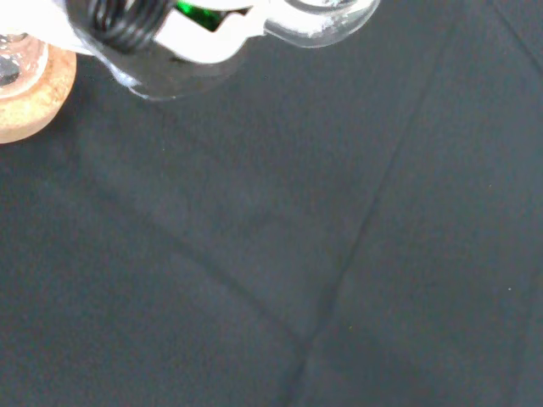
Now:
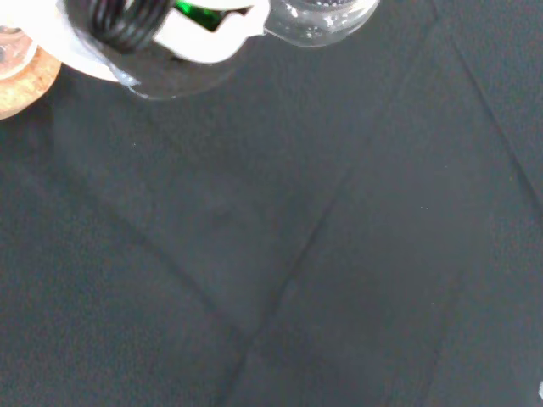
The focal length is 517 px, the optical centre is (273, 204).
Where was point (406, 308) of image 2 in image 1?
[479, 295]
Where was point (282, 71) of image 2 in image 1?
[310, 58]
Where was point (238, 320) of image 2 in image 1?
[293, 322]
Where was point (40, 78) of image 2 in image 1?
[55, 89]
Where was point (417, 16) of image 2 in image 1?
out of view
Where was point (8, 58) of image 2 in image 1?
[22, 72]
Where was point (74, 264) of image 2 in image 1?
[114, 276]
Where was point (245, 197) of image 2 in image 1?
[285, 193]
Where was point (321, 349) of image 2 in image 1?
[389, 347]
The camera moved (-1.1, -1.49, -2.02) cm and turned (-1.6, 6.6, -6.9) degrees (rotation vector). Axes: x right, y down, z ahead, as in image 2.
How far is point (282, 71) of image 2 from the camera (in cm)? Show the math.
In image 1: (310, 58)
Lens distortion: small
Corrected for the turn = (310, 58) rotated by (1.6, -6.6, 6.9) degrees = (269, 45)
Parallax in y = 45 - 71 = -26 px
Pixels from centre = 45 - 204 = -159 px
Depth = (focal length * move down - pixels from centre * move ahead) / parallax = (517 * (-1.49) - (-159) * (-2.02)) / (-26) = (-770.33 - 321.18) / (-26) = -1091.51 / (-26) = 42.0 cm
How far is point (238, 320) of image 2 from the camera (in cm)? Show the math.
In image 1: (293, 322)
Lens distortion: small
Corrected for the turn = (293, 322) rotated by (1.6, -6.6, 6.9) degrees = (220, 305)
Parallax in x = 220 - 238 = -18 px
Pixels from centre = 220 - 273 = -53 px
Depth = (focal length * move right - pixels from centre * move ahead) / parallax = (517 * (-1.1) - (-53) * (-2.02)) / (-18) = (-568.7 - 107.06) / (-18) = -675.76 / (-18) = 37.5 cm
